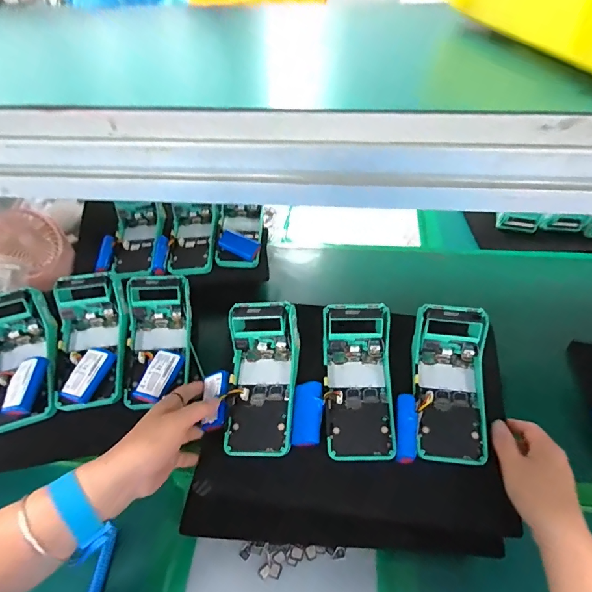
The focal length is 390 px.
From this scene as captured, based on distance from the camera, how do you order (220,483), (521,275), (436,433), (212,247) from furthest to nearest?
1. (521,275)
2. (212,247)
3. (220,483)
4. (436,433)

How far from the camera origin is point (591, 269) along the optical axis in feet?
2.36

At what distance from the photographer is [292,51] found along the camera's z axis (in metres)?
0.72

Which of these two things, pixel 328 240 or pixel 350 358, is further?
pixel 328 240

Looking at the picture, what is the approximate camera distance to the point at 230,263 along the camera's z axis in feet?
2.28

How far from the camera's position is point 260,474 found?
1.573ft

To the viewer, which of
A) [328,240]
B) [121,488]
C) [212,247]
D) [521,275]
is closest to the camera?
[121,488]

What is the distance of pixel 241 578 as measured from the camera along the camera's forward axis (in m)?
0.40

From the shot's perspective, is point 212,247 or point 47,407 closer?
point 47,407

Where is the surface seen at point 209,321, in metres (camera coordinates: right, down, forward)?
(-0.148, 0.045, 0.682)

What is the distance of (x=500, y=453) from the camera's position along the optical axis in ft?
1.28

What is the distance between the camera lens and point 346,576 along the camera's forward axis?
395 millimetres

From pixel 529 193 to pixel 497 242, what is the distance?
64.3 centimetres

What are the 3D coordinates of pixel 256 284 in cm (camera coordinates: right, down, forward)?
(-7.0, -1.9, 70.6)

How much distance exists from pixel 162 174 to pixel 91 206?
2.034 ft

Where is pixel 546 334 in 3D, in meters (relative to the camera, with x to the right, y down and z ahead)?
(0.491, 0.077, 0.749)

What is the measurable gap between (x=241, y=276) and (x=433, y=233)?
0.42 metres

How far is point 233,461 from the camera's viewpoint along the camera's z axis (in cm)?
47.8

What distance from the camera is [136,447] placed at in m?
0.36

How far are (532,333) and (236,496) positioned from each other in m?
0.64

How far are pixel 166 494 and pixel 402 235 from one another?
67.7cm

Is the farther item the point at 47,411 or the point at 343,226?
the point at 343,226

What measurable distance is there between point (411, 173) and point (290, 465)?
1.255 ft
